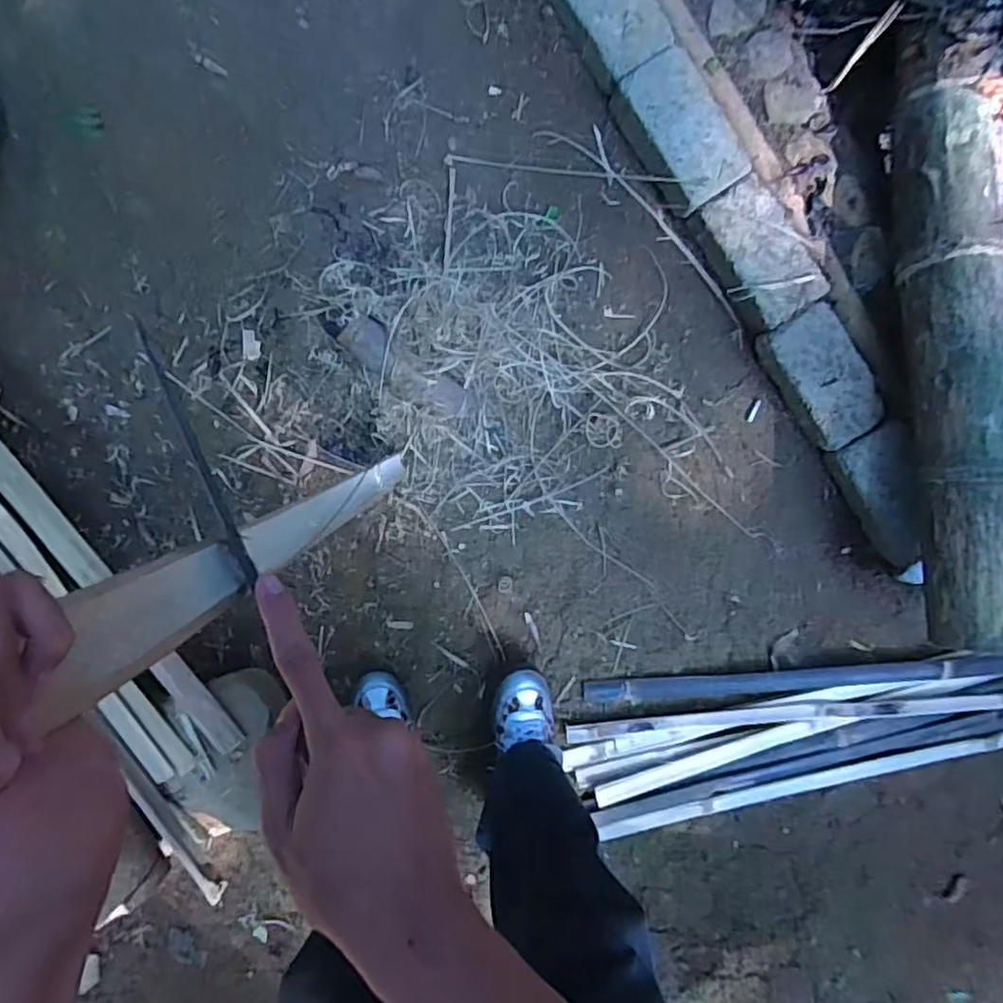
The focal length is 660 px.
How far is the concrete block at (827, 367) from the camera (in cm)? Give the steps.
Edge pixels: (787, 322), (859, 438)
Physical size ≈ 20.8 cm
Apparent size = √((859 - 787)² + (438 - 322)²) = 137 px
Distance from the camera = focal length · physical size / apparent size = 660 · 20.8 / 137 = 100.2 cm
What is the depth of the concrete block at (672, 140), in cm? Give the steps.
Edge pixels: (640, 65), (722, 194)
Physical size ≈ 22.5 cm
Apparent size = √((722 - 640)² + (194 - 65)²) = 153 px
Distance from the camera = focal length · physical size / apparent size = 660 · 22.5 / 153 = 97.1 cm
